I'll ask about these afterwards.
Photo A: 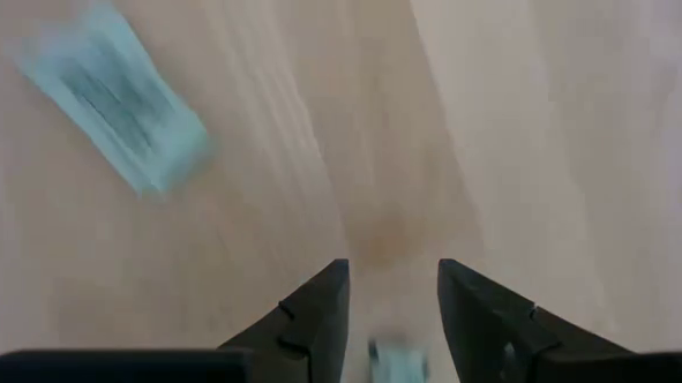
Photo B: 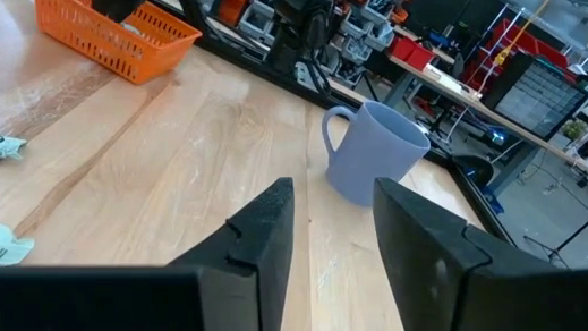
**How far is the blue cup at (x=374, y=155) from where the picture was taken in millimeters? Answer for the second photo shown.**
386

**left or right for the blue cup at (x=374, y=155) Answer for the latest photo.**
right

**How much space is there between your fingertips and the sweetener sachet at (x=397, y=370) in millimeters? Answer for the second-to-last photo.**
45

